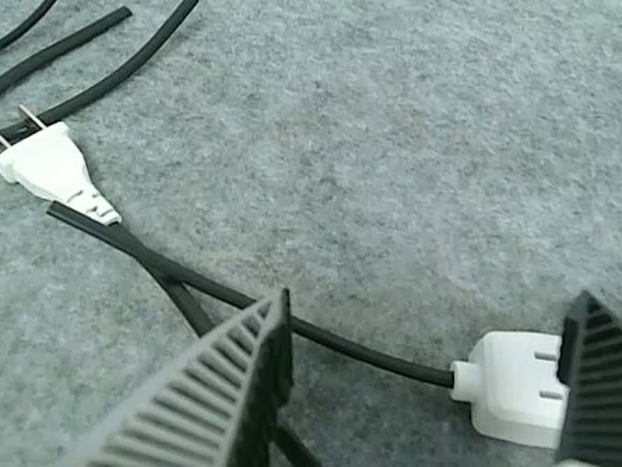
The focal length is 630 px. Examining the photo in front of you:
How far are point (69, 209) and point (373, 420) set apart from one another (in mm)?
100

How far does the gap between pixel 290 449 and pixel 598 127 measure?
0.550ft

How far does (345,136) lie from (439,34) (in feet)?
0.229

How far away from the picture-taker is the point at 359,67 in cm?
22.9

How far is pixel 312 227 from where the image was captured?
0.634 feet

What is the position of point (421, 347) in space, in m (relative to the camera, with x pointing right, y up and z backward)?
(0.032, -0.033, -0.180)

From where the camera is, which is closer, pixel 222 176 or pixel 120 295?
pixel 120 295

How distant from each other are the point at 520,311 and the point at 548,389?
0.032m

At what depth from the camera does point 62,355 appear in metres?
0.164

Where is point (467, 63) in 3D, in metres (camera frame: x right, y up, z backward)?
(0.061, 0.066, -0.241)

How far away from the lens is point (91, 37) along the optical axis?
0.214 m

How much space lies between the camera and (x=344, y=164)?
0.678 ft

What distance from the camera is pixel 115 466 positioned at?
0.086 m

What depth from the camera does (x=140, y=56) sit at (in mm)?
211

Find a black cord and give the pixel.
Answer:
(359, 348)

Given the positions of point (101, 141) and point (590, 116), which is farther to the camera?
point (590, 116)

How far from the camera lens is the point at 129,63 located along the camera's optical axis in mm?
208

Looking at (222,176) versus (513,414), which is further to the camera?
(222,176)

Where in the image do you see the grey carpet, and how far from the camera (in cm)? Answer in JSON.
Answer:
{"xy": [471, 72], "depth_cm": 23.8}
